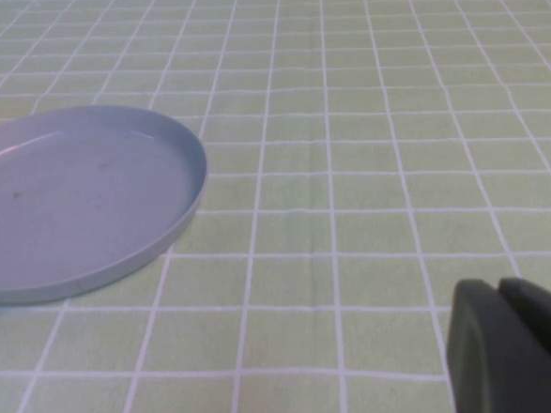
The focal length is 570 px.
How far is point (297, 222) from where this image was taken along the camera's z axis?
0.35m

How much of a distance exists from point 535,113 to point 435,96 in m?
0.08

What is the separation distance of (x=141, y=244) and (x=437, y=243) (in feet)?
0.58

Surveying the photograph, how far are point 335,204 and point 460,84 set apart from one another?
20.1 cm

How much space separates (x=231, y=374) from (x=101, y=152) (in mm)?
221

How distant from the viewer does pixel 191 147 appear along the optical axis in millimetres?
409

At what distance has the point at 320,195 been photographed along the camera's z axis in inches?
14.80

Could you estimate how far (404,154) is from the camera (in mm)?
411

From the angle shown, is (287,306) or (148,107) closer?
(287,306)

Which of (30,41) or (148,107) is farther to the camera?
(30,41)

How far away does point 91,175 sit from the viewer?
0.40 meters

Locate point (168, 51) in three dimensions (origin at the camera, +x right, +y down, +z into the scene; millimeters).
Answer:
(-105, -153, 568)

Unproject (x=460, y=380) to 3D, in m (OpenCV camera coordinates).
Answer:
(0.037, 0.035, 0.113)

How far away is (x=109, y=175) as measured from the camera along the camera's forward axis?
398mm

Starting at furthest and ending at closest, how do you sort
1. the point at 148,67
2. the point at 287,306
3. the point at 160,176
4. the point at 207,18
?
the point at 207,18 → the point at 148,67 → the point at 160,176 → the point at 287,306

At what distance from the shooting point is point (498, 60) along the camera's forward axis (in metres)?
0.53

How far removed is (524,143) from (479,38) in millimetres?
193

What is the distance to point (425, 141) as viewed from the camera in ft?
1.39

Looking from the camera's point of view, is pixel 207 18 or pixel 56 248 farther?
pixel 207 18

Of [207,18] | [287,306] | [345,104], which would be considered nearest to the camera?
[287,306]

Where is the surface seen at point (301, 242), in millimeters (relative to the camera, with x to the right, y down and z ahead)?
(16, 22, 340)

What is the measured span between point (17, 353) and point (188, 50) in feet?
1.20

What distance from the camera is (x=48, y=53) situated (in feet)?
1.88
